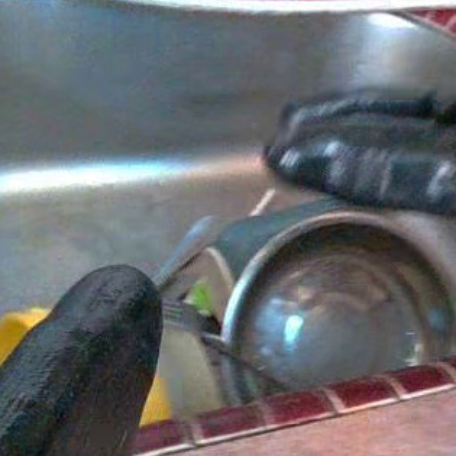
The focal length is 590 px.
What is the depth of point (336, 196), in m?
0.20
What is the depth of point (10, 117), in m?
0.38
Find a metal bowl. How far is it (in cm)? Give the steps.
Location: (338, 301)
Endpoints: (223, 322), (434, 274)
Span in the image = √((434 - 223)² + (322 - 274)²) = 216 px
Real span ≈ 11.4 cm
Distance from the camera = focal length · real span / span in the image = 590 · 11.4 / 216 = 31.1 cm
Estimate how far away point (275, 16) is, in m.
0.40
